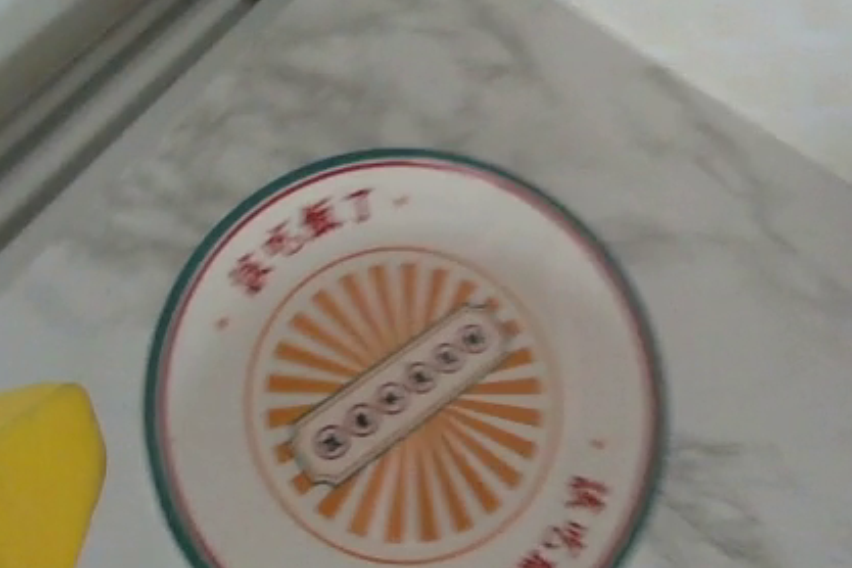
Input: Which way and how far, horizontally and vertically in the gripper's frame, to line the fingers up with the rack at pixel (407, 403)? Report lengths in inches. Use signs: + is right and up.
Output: [-1.5, -6.3]
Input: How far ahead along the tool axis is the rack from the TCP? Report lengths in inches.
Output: 6.5
